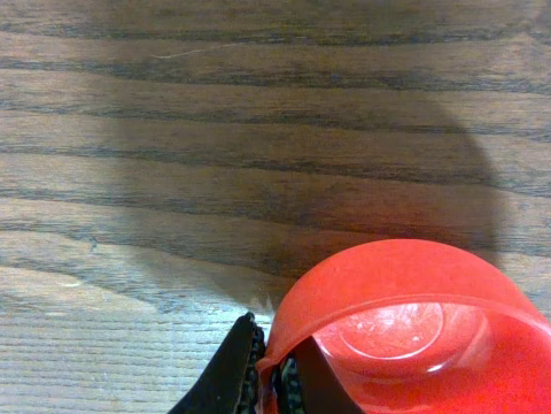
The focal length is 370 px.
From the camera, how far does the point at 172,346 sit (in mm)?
112

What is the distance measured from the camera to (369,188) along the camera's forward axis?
92 millimetres

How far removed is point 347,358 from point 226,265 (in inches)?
1.72

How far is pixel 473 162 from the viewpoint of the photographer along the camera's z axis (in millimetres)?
88

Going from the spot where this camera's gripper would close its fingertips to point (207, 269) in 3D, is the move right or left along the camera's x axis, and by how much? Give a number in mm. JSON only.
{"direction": "left", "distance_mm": 17}

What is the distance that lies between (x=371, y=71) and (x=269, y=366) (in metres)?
0.067

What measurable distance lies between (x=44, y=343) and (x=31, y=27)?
0.091 meters

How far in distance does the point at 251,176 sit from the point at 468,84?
0.053m

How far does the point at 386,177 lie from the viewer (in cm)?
9.1

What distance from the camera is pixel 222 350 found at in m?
0.075

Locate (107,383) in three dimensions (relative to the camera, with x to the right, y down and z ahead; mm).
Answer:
(-54, 57, 119)

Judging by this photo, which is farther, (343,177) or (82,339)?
(82,339)

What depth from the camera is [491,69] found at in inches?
3.20

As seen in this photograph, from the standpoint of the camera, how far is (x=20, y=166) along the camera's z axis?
95 mm

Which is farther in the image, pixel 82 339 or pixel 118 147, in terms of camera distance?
pixel 82 339

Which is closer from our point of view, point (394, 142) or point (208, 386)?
point (208, 386)

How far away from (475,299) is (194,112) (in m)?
0.073

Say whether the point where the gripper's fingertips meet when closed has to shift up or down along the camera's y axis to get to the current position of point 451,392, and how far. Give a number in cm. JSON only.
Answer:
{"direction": "down", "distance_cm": 1.7}

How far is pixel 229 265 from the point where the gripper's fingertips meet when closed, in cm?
2.2

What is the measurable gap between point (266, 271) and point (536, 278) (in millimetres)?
71

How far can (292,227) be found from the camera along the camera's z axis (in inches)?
3.79

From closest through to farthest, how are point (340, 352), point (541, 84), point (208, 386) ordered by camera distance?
point (208, 386), point (541, 84), point (340, 352)

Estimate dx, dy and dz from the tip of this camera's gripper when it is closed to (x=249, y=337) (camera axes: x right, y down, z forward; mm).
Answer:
(-4, -6, -15)

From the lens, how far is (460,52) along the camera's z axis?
8.1 centimetres

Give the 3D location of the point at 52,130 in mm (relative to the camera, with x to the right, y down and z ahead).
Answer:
(-55, -19, 92)

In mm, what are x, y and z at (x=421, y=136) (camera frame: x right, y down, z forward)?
(34, -16, 87)

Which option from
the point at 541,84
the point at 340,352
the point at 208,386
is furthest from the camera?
the point at 340,352
